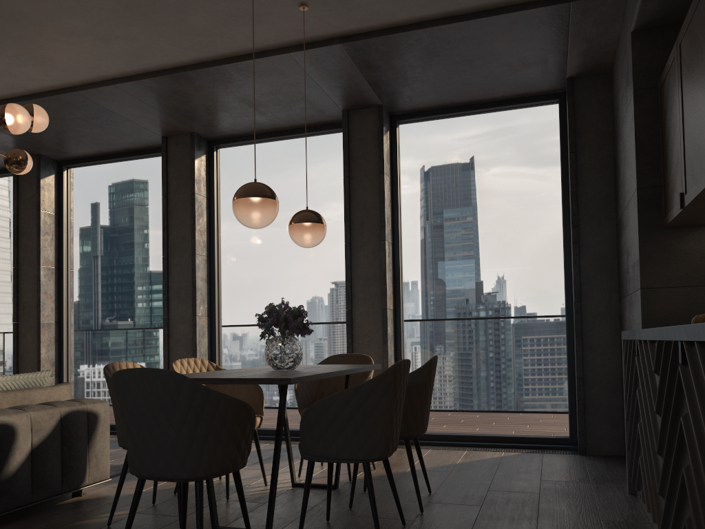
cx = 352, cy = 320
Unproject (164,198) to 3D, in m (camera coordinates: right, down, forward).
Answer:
(-1.86, -1.21, 6.04)

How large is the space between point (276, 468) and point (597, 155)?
362 cm

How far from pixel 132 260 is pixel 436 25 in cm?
403

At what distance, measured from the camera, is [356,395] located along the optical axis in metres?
2.64

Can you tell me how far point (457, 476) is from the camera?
161 inches

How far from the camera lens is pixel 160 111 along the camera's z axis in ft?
17.8

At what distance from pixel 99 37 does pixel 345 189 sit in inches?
88.2

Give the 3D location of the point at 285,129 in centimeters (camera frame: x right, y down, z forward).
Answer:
(-65, -186, 593)

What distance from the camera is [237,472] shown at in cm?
266

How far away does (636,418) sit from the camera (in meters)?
3.19

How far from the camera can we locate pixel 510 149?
530 centimetres

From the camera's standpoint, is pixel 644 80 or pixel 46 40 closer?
pixel 644 80

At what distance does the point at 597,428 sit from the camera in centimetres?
477

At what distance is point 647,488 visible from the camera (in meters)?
2.91

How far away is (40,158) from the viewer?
21.5 ft

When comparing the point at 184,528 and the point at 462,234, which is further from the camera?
the point at 462,234

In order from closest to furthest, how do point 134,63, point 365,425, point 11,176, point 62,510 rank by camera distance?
point 365,425
point 62,510
point 134,63
point 11,176

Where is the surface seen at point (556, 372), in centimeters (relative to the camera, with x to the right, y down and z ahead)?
(172, 44, 513)

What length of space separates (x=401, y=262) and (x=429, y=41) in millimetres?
1940

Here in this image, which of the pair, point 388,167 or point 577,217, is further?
point 388,167

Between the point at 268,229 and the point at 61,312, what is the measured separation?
8.59ft

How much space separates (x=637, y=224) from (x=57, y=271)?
586 centimetres

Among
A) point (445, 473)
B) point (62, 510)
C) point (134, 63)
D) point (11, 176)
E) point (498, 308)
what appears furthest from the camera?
point (11, 176)
